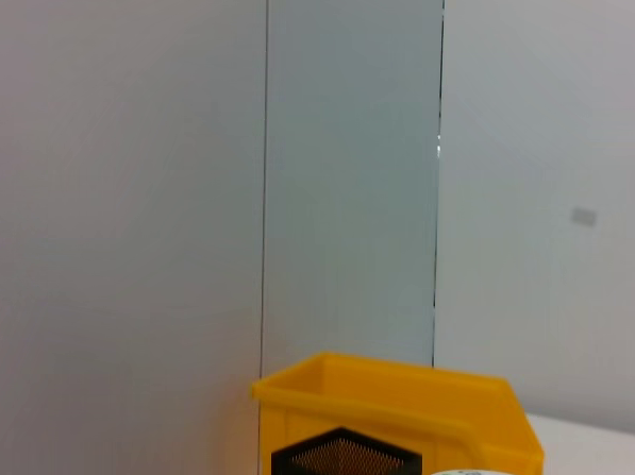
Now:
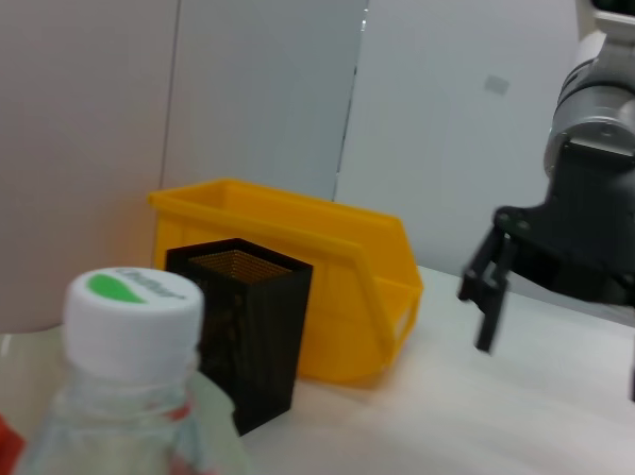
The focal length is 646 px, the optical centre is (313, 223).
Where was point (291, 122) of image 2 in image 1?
[380, 282]
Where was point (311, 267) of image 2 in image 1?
[419, 455]
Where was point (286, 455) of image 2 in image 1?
out of view
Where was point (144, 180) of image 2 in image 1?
[245, 367]
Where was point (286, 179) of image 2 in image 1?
[382, 338]
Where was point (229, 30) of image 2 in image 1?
[311, 211]
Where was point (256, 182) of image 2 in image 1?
[353, 347]
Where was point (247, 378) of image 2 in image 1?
out of view
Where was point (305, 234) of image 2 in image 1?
[409, 416]
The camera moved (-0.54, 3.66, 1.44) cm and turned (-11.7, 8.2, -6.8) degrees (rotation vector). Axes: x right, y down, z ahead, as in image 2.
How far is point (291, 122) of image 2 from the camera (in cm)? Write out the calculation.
In image 1: (380, 282)
Lens distortion: small
With the camera's turn undone = (380, 282) rotated by (11.7, -8.2, 6.8) degrees = (288, 152)
Parallax in y = 152 - 122 = 30 px
Pixels from centre = 152 - 223 = -71 px
Depth = (focal length × move down - pixels from centre × move ahead) / parallax = (646 × 3.66 - (-71) × 1.44) / 30 = (2364.36 - (-102.24)) / 30 = 2466.6 / 30 = 82.2 cm
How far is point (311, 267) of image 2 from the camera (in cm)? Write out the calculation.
In image 1: (419, 455)
Lens distortion: small
With the camera's turn undone = (419, 455) rotated by (11.7, -8.2, 6.8) degrees = (304, 318)
Parallax in y = 318 - 267 = 51 px
Pixels from centre = 318 - 223 = 95 px
Depth = (focal length × move down - pixels from centre × move ahead) / parallax = (646 × 3.66 - 95 × 1.44) / 51 = (2364.36 - 136.8) / 51 = 2227.56 / 51 = 43.7 cm
